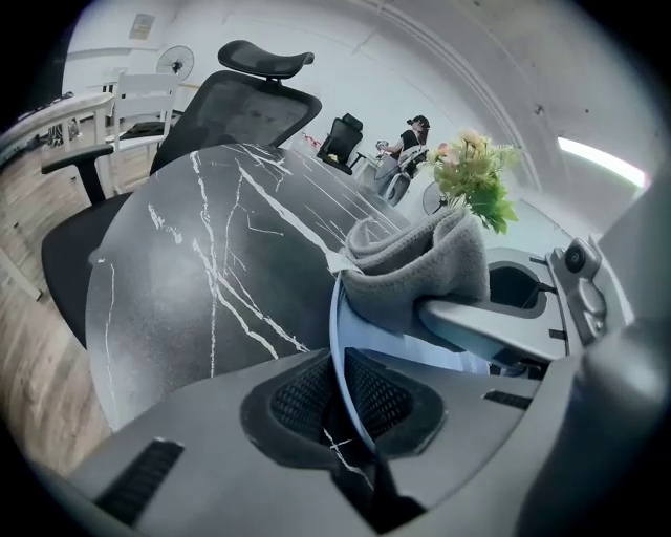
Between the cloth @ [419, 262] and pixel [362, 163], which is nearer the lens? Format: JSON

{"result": "cloth @ [419, 262]"}

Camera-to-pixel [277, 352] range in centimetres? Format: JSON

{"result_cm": 9.2}

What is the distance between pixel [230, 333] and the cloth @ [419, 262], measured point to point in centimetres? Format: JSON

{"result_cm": 11.7}

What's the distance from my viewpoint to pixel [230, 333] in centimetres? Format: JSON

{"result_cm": 8.3}

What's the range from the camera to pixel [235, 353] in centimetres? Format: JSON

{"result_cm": 7.8}

